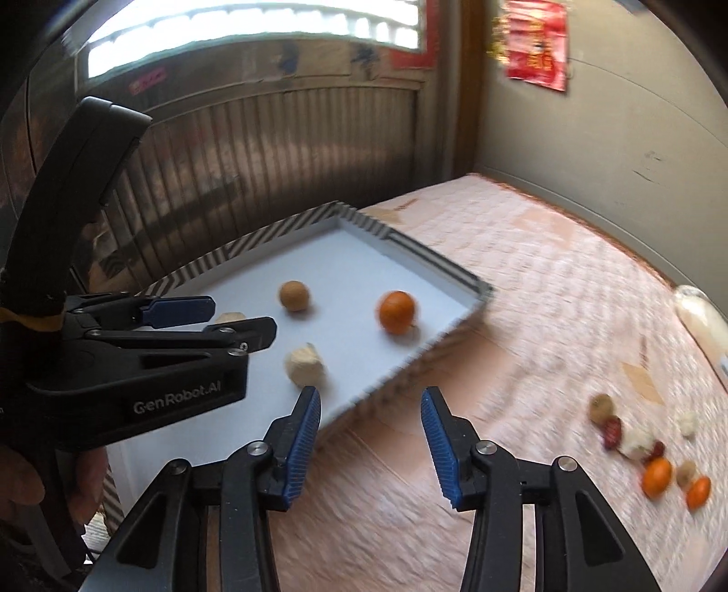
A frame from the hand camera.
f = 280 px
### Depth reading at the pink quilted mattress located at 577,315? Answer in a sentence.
The camera is 9.4 in from the pink quilted mattress.

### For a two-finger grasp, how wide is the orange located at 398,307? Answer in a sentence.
My estimate is 1.1 in.

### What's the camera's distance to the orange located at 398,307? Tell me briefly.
Looks like 8.0 in.

